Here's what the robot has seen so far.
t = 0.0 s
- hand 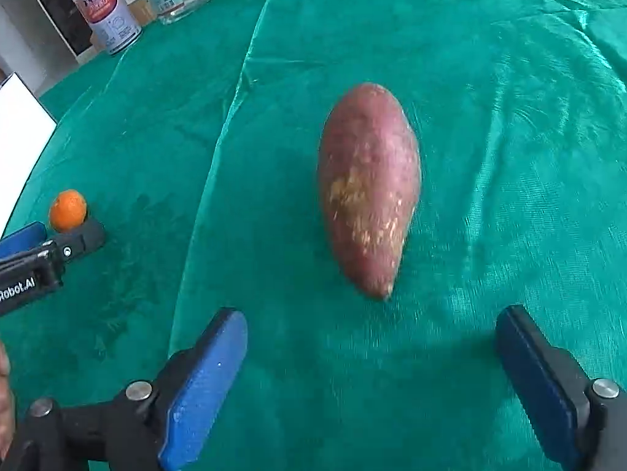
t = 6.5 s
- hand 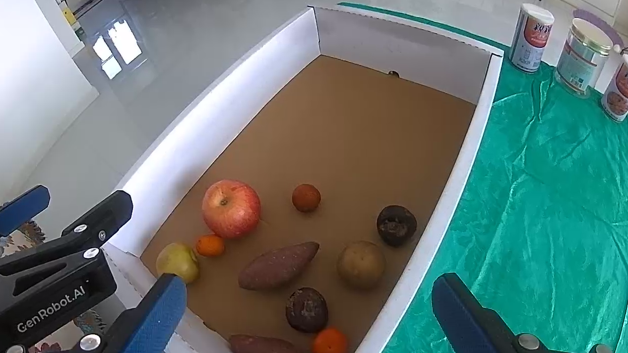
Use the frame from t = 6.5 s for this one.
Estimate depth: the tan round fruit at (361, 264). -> 26.1 centimetres.
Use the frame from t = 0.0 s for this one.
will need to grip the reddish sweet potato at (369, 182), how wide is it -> 3.5 centimetres.
